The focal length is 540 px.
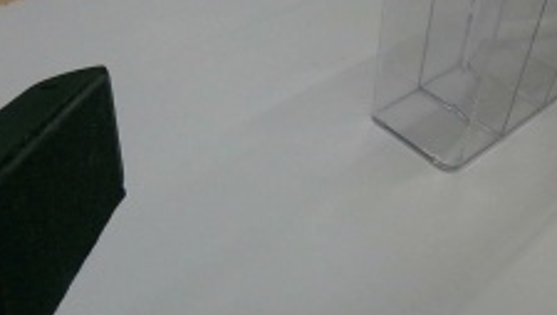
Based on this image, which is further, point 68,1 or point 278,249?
point 68,1

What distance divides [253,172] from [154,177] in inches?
1.95

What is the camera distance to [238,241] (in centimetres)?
24.3

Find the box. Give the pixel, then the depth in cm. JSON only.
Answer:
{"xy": [493, 31], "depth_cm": 21.2}

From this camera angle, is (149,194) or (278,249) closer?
(278,249)

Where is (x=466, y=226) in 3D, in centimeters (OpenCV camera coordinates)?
(8.6, 3.2, 24.3)

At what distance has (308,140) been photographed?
0.291 m

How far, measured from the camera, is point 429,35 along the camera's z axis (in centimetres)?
23.5

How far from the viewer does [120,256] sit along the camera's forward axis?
0.239m

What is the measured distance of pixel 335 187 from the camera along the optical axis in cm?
26.5

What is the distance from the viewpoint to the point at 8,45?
0.366 m

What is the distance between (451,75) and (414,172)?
0.056 meters

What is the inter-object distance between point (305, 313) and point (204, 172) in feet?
0.307

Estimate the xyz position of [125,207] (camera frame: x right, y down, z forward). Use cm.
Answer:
(-7.2, 2.3, 26.1)

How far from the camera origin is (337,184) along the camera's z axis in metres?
0.266

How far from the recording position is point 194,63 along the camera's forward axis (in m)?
0.348

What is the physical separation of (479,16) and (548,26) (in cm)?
5.3

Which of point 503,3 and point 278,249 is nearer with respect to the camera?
point 503,3
